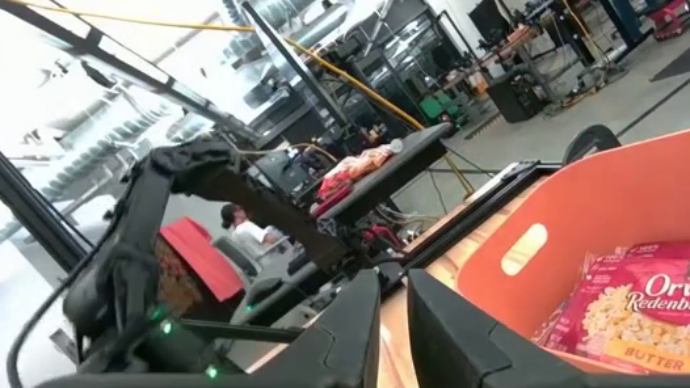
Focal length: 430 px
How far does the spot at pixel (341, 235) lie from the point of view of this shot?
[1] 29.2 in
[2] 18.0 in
1
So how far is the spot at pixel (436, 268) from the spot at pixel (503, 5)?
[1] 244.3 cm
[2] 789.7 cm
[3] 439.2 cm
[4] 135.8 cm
3
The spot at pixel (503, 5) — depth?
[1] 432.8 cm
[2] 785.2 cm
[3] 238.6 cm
1
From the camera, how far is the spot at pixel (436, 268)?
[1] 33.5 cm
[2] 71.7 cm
2
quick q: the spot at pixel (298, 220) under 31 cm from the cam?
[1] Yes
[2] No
2
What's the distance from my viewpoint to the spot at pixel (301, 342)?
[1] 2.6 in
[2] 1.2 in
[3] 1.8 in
1
